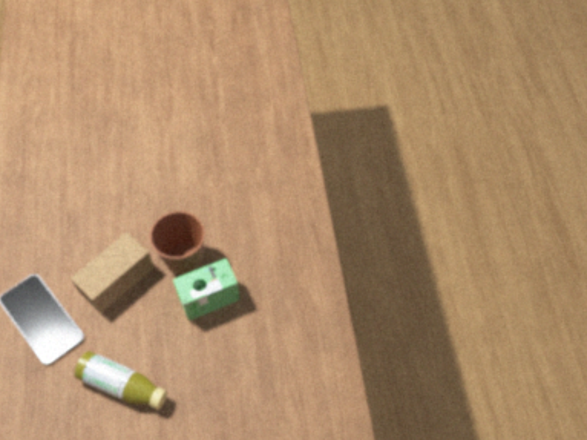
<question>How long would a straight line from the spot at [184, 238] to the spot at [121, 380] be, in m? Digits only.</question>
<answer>0.272</answer>
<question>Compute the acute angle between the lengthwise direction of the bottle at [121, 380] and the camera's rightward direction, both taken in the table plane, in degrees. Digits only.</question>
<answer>23</answer>
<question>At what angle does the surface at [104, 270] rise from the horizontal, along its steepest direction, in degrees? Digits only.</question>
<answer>0</answer>
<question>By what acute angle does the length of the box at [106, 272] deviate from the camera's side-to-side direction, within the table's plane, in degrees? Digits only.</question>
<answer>47</answer>
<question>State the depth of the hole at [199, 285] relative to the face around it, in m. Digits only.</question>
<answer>0.021</answer>
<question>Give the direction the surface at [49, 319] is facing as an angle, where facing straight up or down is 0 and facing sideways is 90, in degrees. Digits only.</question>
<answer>0</answer>
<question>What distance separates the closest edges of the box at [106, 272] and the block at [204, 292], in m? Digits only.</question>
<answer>0.070</answer>
